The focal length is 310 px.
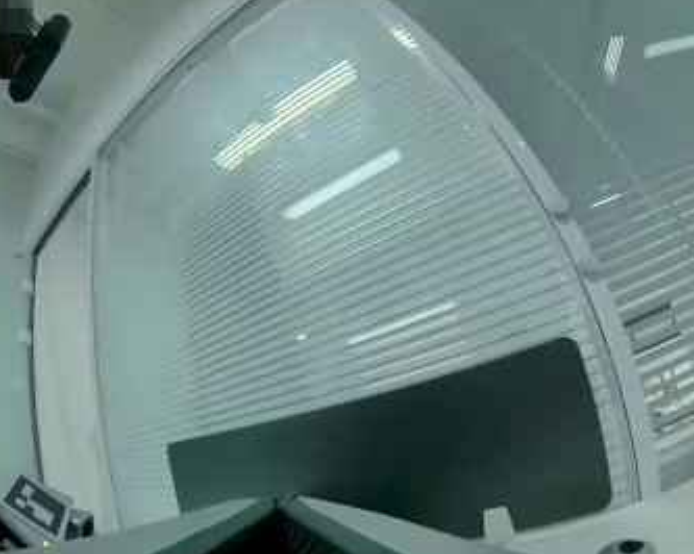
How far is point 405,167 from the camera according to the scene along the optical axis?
22.86 inches

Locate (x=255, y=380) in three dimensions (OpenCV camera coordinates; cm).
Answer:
(-17.6, 20.0, 57.3)

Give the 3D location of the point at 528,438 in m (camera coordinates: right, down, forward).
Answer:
(0.244, 0.195, 0.361)

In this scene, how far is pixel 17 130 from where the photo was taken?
1529 mm

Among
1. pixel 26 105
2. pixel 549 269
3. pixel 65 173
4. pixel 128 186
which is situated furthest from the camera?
pixel 26 105

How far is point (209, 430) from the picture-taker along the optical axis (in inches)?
22.78

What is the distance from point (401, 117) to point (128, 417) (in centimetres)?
100.3

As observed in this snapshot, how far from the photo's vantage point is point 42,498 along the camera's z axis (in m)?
0.14

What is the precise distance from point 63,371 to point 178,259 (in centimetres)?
93.7

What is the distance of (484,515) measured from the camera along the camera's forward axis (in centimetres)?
34.5

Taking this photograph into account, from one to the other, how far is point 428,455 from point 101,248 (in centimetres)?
122.5

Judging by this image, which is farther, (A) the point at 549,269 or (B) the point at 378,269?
(B) the point at 378,269

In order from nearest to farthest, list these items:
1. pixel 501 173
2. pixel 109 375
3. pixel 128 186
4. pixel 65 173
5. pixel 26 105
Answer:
pixel 501 173, pixel 109 375, pixel 128 186, pixel 65 173, pixel 26 105

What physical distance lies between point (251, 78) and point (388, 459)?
3.292 feet

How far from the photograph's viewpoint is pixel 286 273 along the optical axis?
24.19 inches

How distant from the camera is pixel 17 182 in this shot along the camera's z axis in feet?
4.85

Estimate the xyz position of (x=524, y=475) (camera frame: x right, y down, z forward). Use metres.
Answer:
(0.244, 0.244, 0.347)

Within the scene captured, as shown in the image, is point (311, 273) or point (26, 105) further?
point (26, 105)

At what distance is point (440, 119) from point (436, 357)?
424mm

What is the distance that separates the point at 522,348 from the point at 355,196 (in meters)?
0.38

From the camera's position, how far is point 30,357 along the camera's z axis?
113.3 centimetres

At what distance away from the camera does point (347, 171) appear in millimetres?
626

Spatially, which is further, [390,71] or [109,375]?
[109,375]
